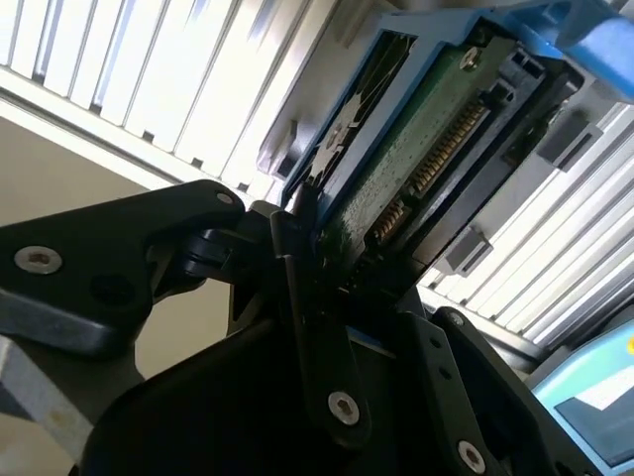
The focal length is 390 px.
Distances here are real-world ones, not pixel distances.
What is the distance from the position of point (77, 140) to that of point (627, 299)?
0.512 meters

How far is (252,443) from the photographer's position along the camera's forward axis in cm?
6.3

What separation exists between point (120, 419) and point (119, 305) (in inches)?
0.75

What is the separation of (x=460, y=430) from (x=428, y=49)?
9.9cm

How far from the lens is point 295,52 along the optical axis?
0.269 meters

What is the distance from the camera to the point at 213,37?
26.5cm

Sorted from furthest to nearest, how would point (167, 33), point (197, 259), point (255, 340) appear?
point (167, 33) → point (197, 259) → point (255, 340)

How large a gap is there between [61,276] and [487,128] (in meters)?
0.092

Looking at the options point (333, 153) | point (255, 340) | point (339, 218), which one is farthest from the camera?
point (333, 153)

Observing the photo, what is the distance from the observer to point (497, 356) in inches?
4.24

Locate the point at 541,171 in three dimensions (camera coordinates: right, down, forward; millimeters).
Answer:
(177, -51, 305)

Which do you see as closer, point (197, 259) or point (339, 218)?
point (197, 259)

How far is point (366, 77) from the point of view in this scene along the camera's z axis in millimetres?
169

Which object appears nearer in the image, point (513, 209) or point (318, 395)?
point (318, 395)

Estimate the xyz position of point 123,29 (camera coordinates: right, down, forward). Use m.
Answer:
(-0.130, -0.140, 0.263)

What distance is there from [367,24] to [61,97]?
0.739ft

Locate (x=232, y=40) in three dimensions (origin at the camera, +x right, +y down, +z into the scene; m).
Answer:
(-0.057, -0.133, 0.265)

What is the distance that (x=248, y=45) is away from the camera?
0.875ft

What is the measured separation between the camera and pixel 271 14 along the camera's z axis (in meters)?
0.257

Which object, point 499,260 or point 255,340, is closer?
point 255,340

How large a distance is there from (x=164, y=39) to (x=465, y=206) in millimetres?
253

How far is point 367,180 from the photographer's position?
119mm

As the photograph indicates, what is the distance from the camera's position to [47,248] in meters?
0.069
